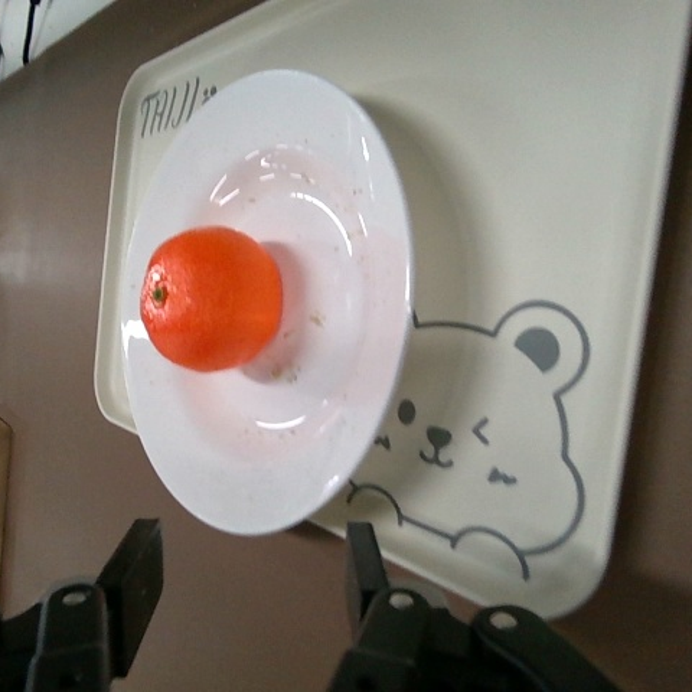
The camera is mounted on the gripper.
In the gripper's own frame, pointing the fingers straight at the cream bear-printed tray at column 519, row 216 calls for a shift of 9.7 centimetres right and 10.3 centimetres up.
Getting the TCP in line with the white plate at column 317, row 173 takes 2.4 centimetres right and 13.0 centimetres up.
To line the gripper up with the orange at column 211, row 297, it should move 2.6 centimetres left and 7.2 centimetres up.
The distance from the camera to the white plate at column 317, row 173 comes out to 26.5 centimetres.
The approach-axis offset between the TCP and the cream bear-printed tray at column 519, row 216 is 5.8 centimetres.
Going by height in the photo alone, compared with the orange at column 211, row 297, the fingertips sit lower.
